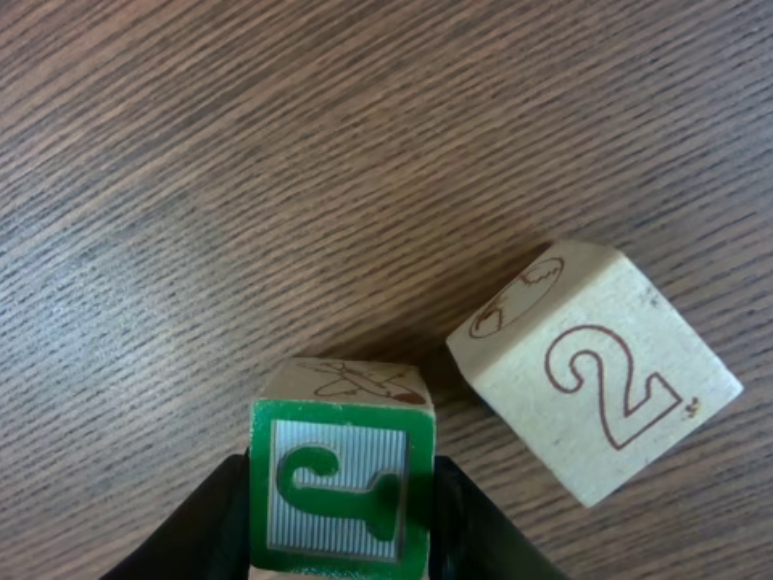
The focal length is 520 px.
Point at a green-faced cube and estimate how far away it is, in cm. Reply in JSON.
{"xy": [342, 411], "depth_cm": 8.2}
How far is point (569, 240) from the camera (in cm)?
9.5
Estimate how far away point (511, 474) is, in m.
0.113
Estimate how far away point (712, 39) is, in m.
0.098
